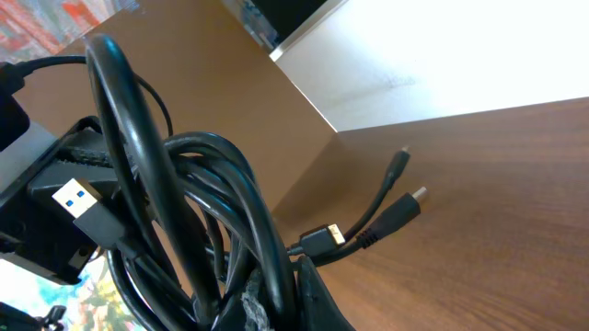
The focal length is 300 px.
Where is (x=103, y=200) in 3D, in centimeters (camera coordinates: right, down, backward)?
(-9.6, 1.9, -15.1)

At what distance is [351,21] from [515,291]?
61.6cm

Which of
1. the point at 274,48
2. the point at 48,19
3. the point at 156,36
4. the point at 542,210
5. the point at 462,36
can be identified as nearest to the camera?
the point at 542,210

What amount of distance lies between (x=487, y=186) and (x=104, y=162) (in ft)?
1.811

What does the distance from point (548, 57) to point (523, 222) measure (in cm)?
28.1

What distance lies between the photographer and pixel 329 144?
45.36 inches

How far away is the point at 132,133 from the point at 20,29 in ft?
9.505

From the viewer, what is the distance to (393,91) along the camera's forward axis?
30.98 inches

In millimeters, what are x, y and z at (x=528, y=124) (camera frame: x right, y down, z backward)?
(426, -71, -533)

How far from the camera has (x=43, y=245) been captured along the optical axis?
172mm

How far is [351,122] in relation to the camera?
41.72 inches

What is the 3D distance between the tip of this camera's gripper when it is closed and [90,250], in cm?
17.1

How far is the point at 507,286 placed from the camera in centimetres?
37.3

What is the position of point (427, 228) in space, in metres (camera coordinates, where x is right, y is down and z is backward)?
(0.240, 0.115, -0.530)

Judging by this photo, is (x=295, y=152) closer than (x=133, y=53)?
No

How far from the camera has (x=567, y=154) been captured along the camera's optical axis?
1.450 feet

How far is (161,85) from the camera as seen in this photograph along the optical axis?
35.99 inches

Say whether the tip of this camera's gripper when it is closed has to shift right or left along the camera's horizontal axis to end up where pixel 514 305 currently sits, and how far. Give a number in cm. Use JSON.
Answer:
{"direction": "right", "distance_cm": 26.6}

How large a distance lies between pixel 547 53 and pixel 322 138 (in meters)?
0.753

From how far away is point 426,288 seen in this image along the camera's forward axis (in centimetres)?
44.9

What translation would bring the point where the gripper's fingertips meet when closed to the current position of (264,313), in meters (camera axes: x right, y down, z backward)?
(-0.005, -0.005, 0.035)

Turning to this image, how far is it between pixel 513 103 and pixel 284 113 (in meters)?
0.699

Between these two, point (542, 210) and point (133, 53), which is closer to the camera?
point (542, 210)

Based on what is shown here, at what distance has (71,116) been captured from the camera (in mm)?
814

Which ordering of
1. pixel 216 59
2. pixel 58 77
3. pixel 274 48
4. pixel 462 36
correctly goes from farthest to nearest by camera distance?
pixel 274 48 > pixel 216 59 > pixel 58 77 > pixel 462 36

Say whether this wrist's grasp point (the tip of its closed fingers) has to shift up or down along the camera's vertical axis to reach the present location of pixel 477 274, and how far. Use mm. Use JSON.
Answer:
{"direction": "down", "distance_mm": 118}

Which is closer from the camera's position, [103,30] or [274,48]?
[103,30]
